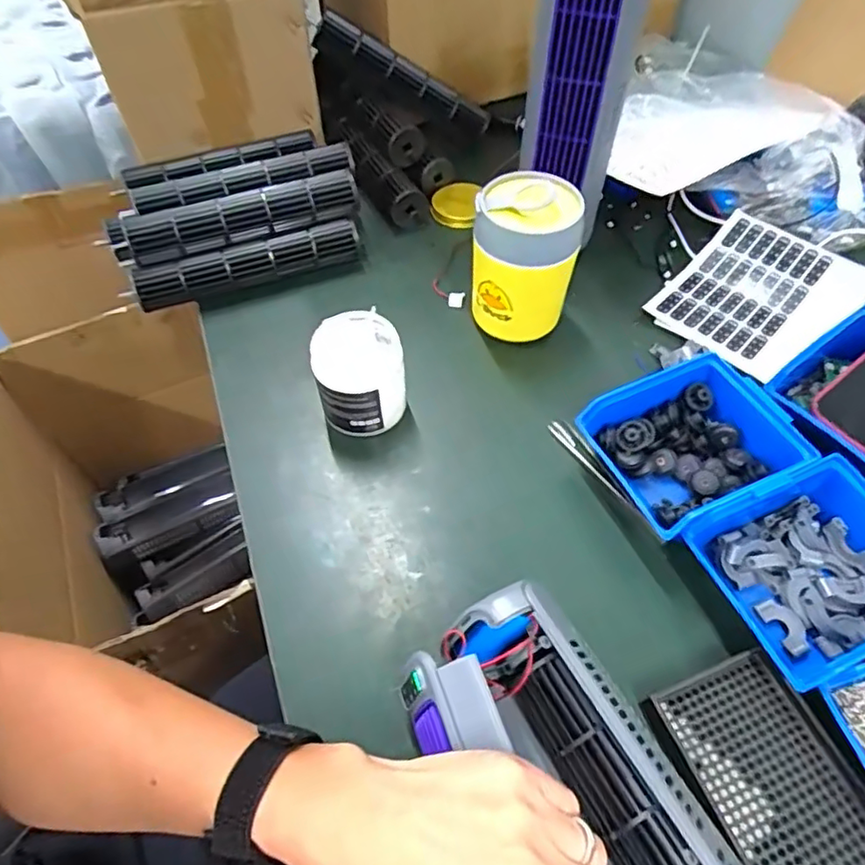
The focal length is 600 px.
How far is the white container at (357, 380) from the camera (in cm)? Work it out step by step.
Edge pixels: (357, 310), (357, 437)
Physical size across the line of sight ≈ 10.8 cm
Apparent size = 437 - 310 = 127 px
Distance from the camera = focal length * physical size / apparent size = 600 * 10.8 / 127 = 51.0 cm
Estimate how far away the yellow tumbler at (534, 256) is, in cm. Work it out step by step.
Edge pixels: (530, 171), (523, 343)
Physical size across the line of sight ≈ 15.8 cm
Apparent size = sqrt((530 - 523)^2 + (343 - 171)^2) = 172 px
Distance from the camera = focal length * physical size / apparent size = 600 * 15.8 / 172 = 55.1 cm
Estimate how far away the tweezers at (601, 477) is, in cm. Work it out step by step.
Edge pixels: (549, 423), (664, 542)
Physical size across the line of sight ≈ 13.6 cm
Apparent size = sqrt((664 - 549)^2 + (542 - 423)^2) = 165 px
Distance from the camera = focal length * physical size / apparent size = 600 * 13.6 / 165 = 49.5 cm
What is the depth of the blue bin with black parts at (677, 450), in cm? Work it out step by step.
Edge pixels: (612, 481), (764, 393)
Physical size across the line of sight ≈ 13.6 cm
Apparent size = sqrt((764 - 612)^2 + (481 - 393)^2) = 176 px
Distance from the camera = focal length * physical size / apparent size = 600 * 13.6 / 176 = 46.4 cm
